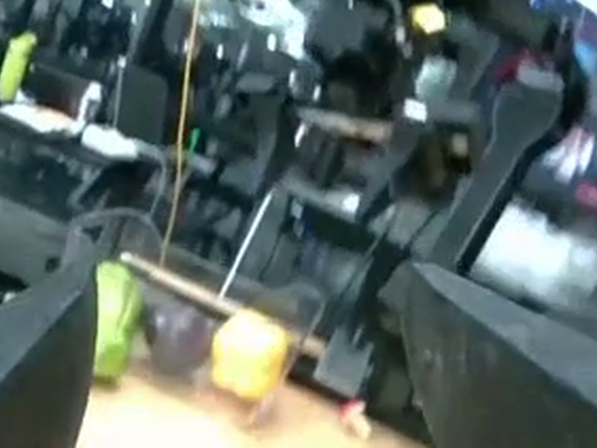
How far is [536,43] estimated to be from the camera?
67.1 cm

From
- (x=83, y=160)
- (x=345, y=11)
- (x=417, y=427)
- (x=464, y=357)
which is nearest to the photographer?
(x=464, y=357)

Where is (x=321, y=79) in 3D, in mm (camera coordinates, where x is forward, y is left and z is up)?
(508, -15, 106)

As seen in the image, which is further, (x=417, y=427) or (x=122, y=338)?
(x=417, y=427)

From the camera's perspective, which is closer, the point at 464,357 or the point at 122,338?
the point at 464,357

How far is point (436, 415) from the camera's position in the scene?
99mm

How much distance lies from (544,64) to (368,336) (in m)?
0.356

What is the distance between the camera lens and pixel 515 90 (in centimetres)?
76.4

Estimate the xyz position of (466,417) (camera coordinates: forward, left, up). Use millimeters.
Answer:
(91, -20, -24)

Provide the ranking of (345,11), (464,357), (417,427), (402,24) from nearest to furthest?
(464,357)
(345,11)
(402,24)
(417,427)

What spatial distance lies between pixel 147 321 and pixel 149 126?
2281mm

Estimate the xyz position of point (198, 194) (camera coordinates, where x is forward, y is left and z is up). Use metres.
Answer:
(3.672, 0.548, 0.161)

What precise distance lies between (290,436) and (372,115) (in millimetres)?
326

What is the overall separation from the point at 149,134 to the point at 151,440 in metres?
2.376

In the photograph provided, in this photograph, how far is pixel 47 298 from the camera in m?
0.087

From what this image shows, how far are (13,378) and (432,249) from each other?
72.4 cm

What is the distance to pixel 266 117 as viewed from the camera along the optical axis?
0.515m

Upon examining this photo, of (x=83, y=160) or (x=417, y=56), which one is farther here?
(x=83, y=160)

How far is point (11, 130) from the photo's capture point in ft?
6.615

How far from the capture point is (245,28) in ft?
11.651

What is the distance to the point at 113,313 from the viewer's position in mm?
613

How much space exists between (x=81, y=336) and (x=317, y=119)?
0.437 metres

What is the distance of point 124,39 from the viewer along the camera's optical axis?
3.562 m
